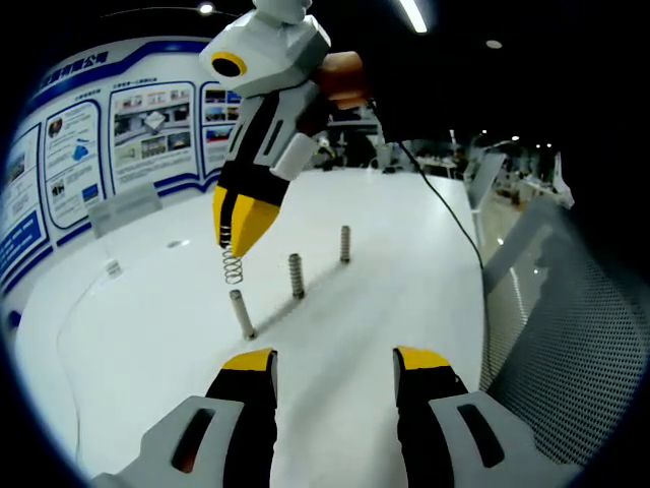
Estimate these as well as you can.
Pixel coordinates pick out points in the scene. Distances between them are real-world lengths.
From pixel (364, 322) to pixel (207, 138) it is 237.3 centimetres.
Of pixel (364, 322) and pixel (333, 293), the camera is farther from pixel (333, 293).
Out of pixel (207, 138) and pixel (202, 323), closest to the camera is pixel (202, 323).
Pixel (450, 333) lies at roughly 19.6 centimetres from the camera.
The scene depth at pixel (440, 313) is 22.5 centimetres.
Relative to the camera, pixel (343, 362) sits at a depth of 17.8 centimetres.
